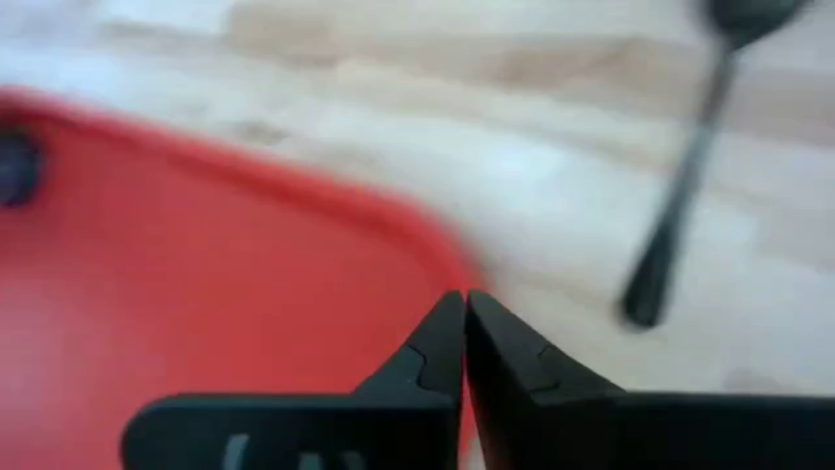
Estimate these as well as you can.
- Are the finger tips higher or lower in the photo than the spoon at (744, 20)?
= lower
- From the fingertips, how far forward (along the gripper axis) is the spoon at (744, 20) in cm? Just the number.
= 8.4
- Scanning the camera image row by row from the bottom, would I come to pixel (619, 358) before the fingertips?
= yes
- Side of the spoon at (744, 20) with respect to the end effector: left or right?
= right
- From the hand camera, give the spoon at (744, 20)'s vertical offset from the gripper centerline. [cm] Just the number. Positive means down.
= -7.8
